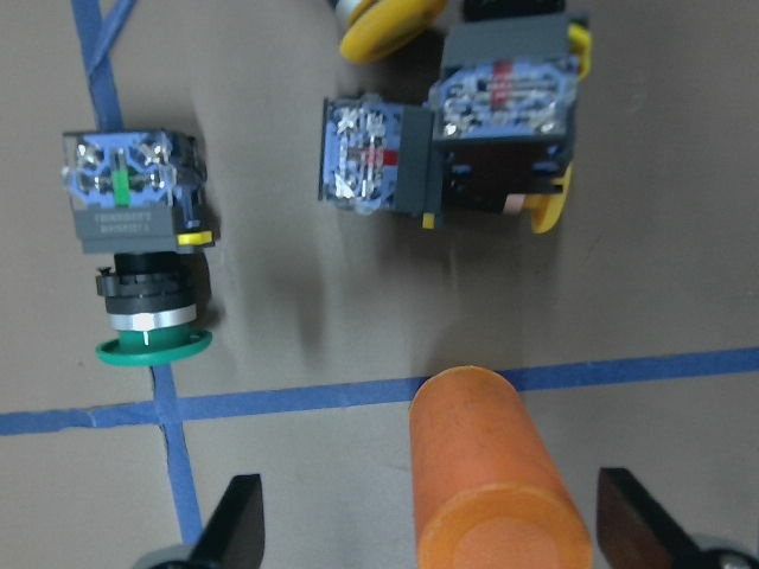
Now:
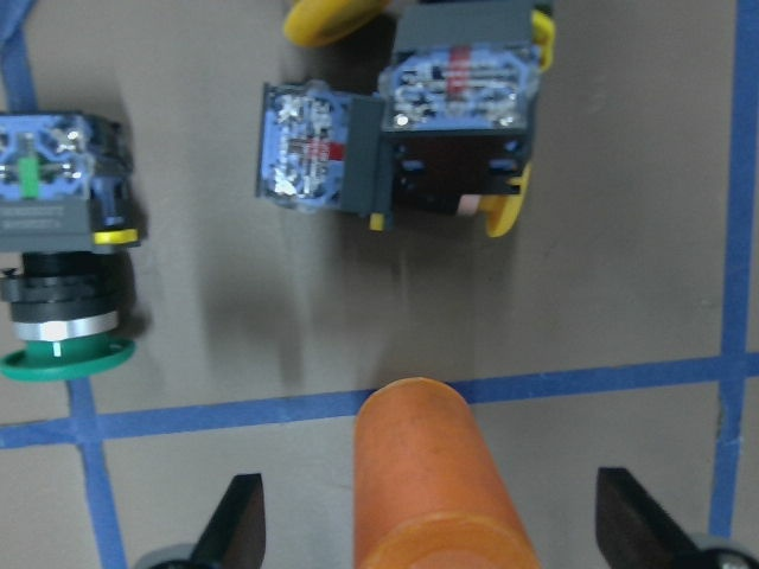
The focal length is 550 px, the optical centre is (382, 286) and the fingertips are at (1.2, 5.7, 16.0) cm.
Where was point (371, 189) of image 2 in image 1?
[423, 191]
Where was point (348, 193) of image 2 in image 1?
[401, 195]
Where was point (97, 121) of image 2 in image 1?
[177, 136]
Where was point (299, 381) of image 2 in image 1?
[357, 368]
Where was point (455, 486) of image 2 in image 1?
[508, 461]
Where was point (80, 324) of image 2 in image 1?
[164, 316]
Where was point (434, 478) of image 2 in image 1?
[488, 454]
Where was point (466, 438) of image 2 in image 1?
[517, 419]
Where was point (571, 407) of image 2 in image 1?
[618, 395]
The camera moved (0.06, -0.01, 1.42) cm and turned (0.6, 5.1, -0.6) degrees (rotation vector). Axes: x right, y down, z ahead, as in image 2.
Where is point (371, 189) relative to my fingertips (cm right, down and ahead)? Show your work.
Same point in image 1: (423, 191)
Lens distortion: small
Corrected for the turn = (423, 191) rotated by (-0.6, -5.1, 0.6) degrees = (375, 197)
Disparity in y = 197 - 189 = 8 px, too small to triangulate
Estimated depth: about 15.4 cm
Right of the camera = (x - centre x) * depth / focal length = (371 - 382) * 15.4 / 550 = -0.3 cm
Down from the camera = (y - centre y) * depth / focal length = (189 - 286) * 15.4 / 550 = -2.7 cm
From the fingertips = (right, down, depth) - fingertips = (-0.3, -2.7, 15.4) - (1.2, 5.7, 16.0) = (-1.5, -8.4, -0.6) cm
Is that point where the fingertips would close? no
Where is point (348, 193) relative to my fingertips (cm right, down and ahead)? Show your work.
Same point in image 1: (401, 195)
Lens distortion: small
Corrected for the turn = (401, 195) rotated by (-0.6, -5.1, 0.6) degrees = (353, 201)
Disparity in y = 201 - 193 = 8 px, too small to triangulate
Estimated depth: about 15.4 cm
Right of the camera = (x - centre x) * depth / focal length = (348 - 382) * 15.4 / 550 = -1.0 cm
Down from the camera = (y - centre y) * depth / focal length = (193 - 286) * 15.4 / 550 = -2.6 cm
From the fingertips = (right, down, depth) - fingertips = (-1.0, -2.6, 15.4) - (1.2, 5.7, 16.0) = (-2.2, -8.3, -0.6) cm
Is that point where the fingertips would close? no
